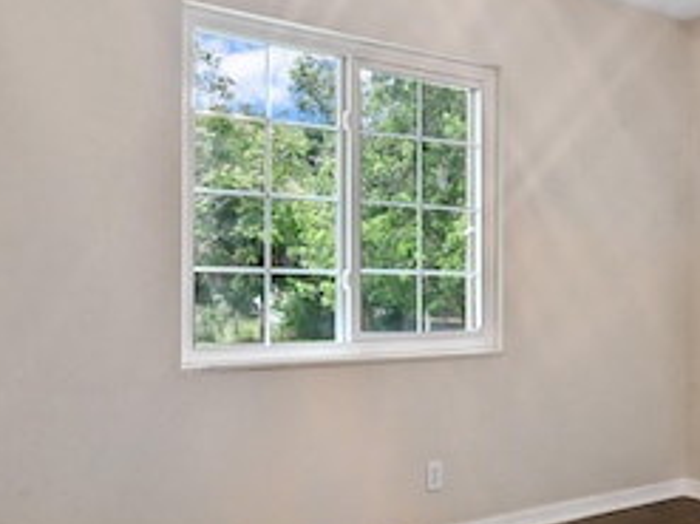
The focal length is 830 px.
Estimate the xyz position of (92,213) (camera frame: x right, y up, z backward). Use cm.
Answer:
(-81, 15, -313)

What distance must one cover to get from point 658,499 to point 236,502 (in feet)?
7.33

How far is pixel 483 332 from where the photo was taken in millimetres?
3828

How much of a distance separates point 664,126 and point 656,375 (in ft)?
4.46

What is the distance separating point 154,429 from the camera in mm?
3172

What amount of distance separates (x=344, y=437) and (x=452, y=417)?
20.2 inches

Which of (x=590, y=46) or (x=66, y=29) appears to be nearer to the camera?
(x=66, y=29)

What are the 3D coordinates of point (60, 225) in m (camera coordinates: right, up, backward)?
(-0.89, 0.11, -3.09)

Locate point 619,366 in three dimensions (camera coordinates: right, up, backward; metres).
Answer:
(1.39, -0.54, -4.11)

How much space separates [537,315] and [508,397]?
16.5 inches

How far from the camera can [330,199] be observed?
11.7 feet

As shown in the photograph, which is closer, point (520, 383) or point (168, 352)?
point (168, 352)

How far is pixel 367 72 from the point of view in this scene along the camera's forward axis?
3.66m

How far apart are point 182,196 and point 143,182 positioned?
0.44 ft

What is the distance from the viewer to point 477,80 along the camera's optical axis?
3.86 metres

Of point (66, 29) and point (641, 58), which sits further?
point (641, 58)

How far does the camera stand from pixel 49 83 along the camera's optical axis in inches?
122

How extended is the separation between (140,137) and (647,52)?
2.59 m

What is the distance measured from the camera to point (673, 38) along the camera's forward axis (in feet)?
14.3

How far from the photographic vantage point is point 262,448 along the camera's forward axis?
10.9ft

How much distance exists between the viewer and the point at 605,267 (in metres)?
4.09
